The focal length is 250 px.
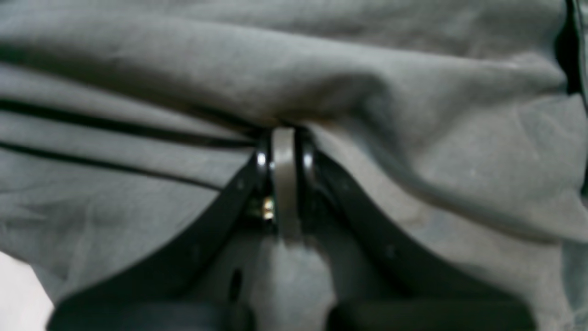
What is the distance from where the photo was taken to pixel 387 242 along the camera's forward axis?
60 millimetres

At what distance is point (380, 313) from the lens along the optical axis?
0.038 meters

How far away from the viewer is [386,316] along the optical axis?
0.124 feet

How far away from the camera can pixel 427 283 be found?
50 millimetres

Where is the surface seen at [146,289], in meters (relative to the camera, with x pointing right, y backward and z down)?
(-0.028, -0.048, 0.024)

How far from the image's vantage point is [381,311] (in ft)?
0.126

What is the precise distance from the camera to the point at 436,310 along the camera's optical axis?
0.039 meters

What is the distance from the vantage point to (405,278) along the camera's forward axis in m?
0.051

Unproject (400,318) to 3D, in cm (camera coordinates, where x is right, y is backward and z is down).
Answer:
(1.6, -3.8, 2.3)

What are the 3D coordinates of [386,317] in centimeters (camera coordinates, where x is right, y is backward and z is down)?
(1.4, -3.8, 2.3)

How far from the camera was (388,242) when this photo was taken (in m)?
0.060

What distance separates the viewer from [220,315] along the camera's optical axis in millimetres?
38
